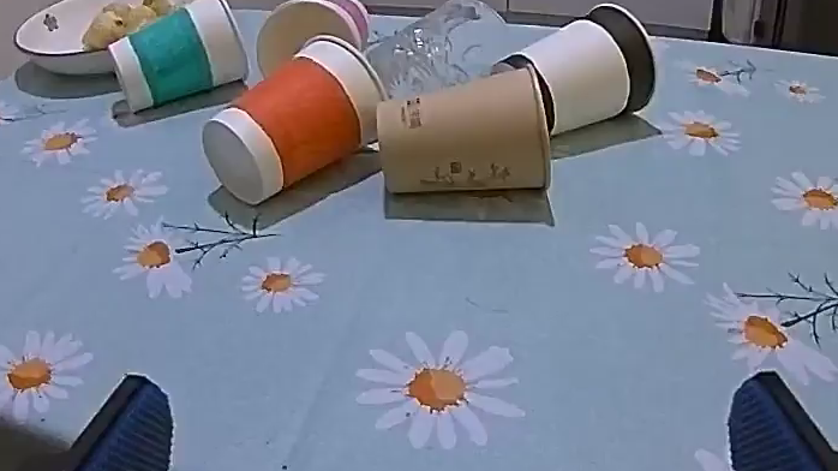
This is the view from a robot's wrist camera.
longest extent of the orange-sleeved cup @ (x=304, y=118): 0.106 m
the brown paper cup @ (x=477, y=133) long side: 0.089 m
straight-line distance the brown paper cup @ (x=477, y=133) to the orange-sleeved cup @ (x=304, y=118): 0.096 m
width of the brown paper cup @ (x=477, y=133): 0.056 m
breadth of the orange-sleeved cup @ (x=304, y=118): 0.062 m
